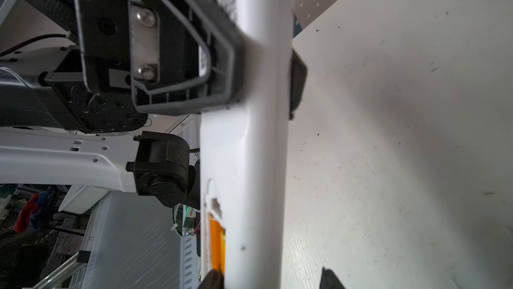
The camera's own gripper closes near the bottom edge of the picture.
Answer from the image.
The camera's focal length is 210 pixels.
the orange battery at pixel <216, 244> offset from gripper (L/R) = 2.2 cm to the left
